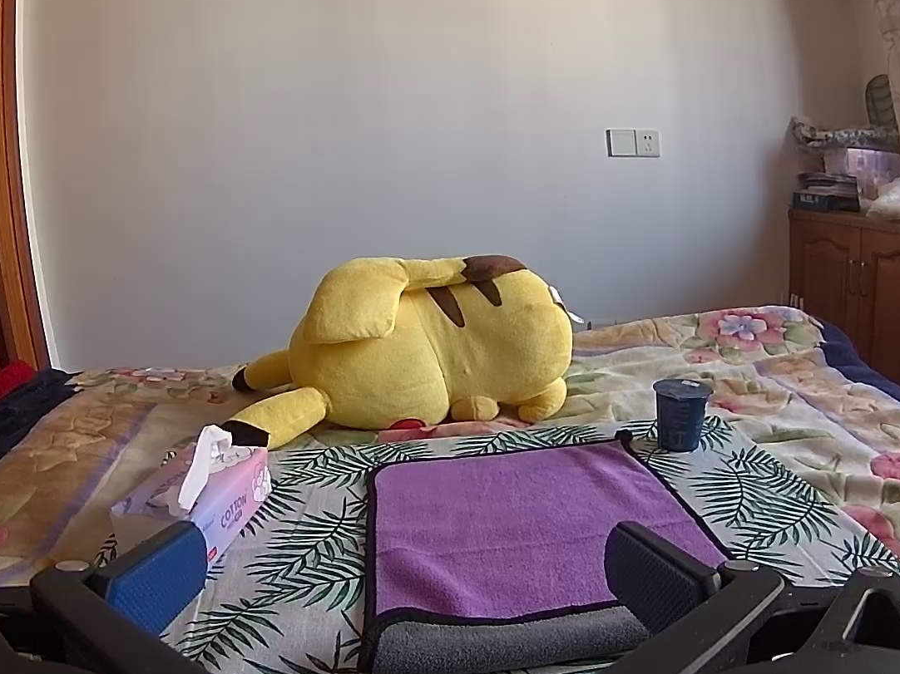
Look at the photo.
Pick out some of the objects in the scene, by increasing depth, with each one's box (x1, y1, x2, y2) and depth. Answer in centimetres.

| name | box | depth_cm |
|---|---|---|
| pink tissue box | [110, 444, 272, 563] | 50.7 |
| dark blue cup | [653, 379, 712, 452] | 61.3 |
| yellow plush toy | [228, 256, 571, 448] | 77.5 |
| white wall socket | [635, 130, 660, 157] | 168.9 |

